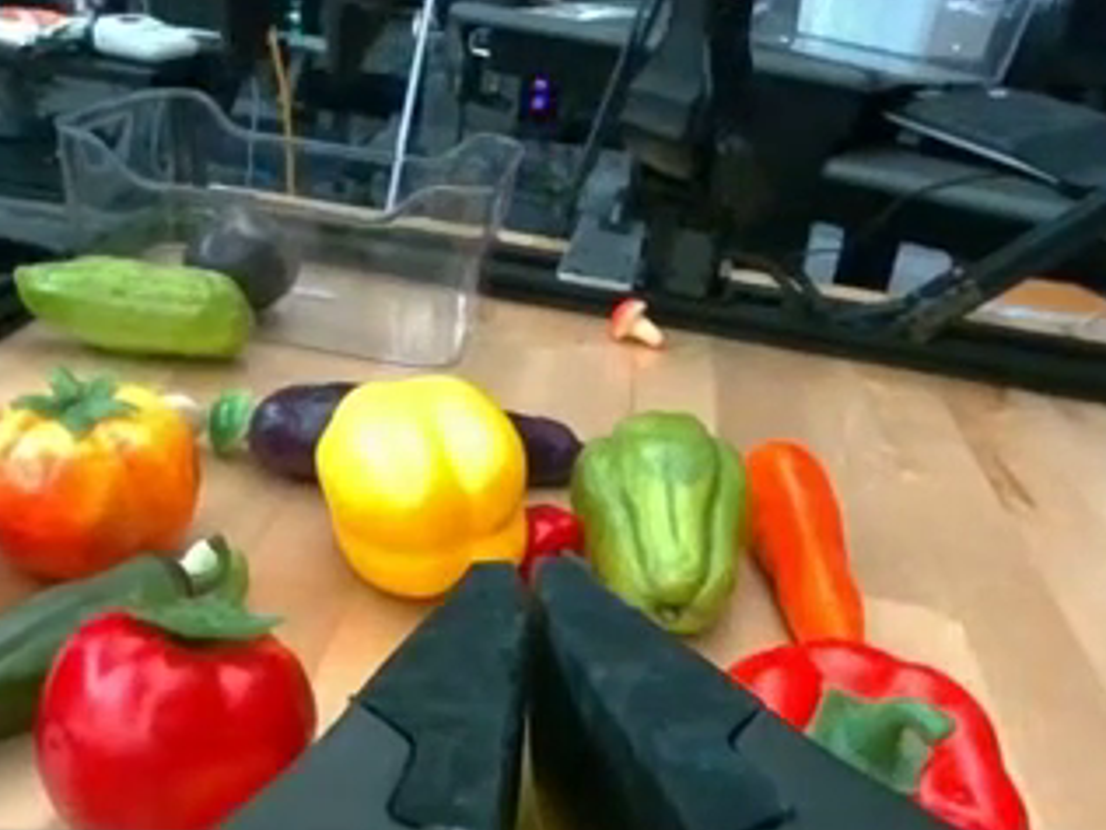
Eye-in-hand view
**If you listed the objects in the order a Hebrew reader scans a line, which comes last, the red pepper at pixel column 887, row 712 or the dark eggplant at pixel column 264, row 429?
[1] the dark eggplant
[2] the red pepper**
[1]

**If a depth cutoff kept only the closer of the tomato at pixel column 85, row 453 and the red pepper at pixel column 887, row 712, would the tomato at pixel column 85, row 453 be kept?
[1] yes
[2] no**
[2]

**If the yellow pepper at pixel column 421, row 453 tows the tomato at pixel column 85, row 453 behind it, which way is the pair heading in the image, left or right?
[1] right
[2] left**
[1]

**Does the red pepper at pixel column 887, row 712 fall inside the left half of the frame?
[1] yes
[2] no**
[2]

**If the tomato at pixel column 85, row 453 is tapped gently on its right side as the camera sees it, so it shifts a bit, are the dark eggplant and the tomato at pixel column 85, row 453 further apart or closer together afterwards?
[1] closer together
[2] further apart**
[2]

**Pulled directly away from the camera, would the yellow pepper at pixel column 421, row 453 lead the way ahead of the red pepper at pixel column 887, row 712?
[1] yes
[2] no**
[1]

